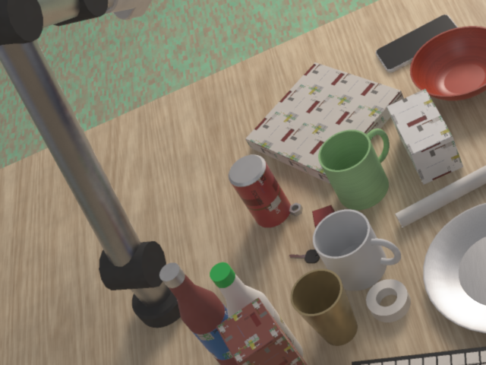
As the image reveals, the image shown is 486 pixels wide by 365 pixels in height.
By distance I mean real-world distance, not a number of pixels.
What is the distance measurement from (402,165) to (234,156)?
334mm

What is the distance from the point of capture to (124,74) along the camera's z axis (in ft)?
11.996

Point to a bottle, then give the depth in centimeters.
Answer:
[199,311], 122.3 centimeters

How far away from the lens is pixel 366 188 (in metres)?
1.393

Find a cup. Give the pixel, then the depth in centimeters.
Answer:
(320, 298), 128.8 centimeters

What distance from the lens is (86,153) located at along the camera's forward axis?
126.8cm

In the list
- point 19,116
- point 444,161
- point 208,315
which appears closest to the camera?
point 208,315

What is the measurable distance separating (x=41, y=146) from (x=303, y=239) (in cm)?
233.3

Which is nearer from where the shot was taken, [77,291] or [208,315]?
[208,315]

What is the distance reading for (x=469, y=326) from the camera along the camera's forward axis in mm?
1196

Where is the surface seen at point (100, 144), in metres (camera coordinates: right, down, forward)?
(-0.295, -0.080, 1.828)

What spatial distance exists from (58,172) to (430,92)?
2.567ft

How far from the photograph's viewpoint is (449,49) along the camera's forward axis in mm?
1549

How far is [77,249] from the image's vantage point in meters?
1.649

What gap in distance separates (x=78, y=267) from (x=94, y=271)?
0.042 meters

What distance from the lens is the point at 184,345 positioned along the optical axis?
1401 mm

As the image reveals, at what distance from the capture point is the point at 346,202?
4.686ft

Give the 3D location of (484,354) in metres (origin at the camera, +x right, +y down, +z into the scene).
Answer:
(0.319, 0.227, 1.163)

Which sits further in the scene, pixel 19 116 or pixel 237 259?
pixel 19 116
